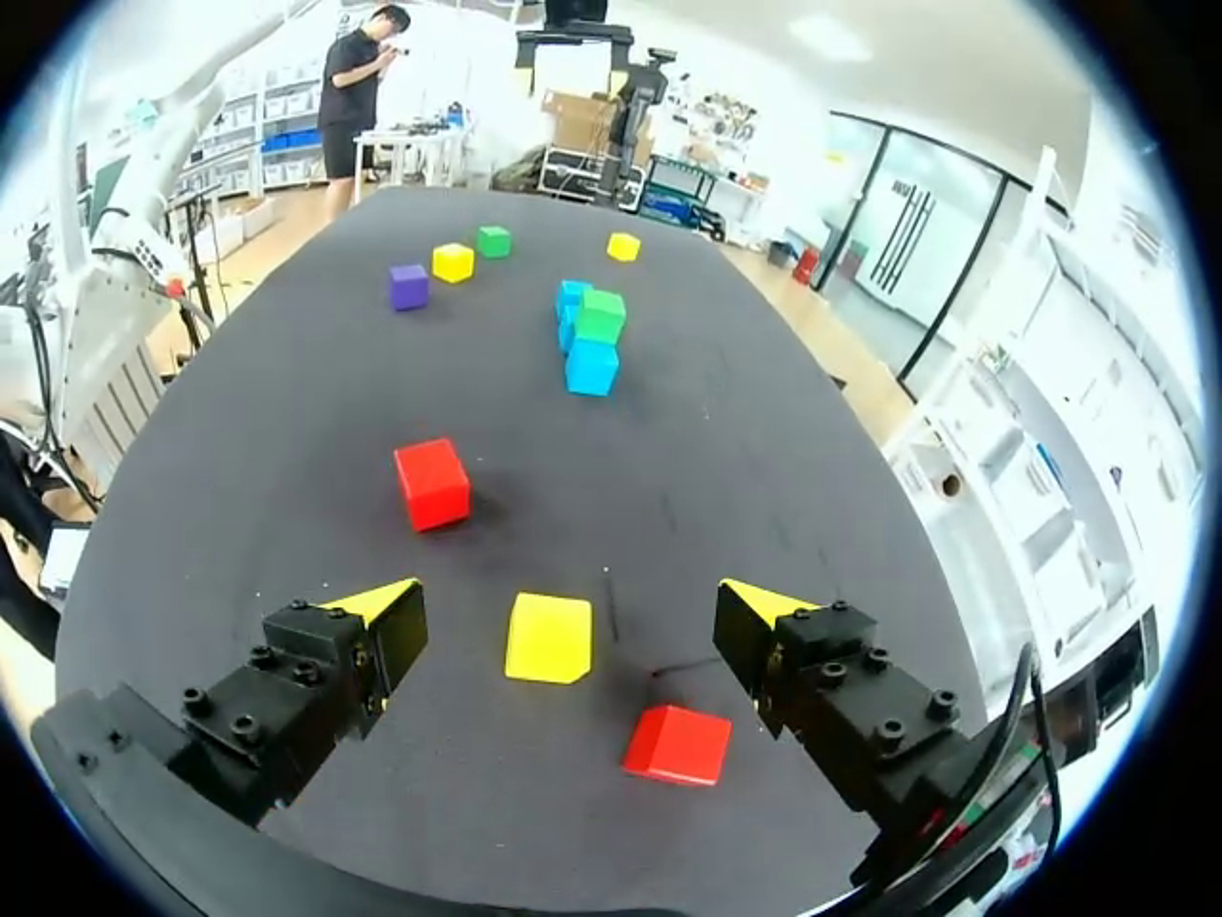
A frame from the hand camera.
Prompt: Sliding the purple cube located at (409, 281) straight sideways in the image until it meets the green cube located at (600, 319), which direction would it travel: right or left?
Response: right

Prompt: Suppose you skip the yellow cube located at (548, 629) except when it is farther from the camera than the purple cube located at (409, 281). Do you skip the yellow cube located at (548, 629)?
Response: yes

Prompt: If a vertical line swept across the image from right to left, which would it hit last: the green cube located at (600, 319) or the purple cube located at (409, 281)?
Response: the purple cube

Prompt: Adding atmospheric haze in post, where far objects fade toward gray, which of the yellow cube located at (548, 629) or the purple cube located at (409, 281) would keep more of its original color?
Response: the yellow cube

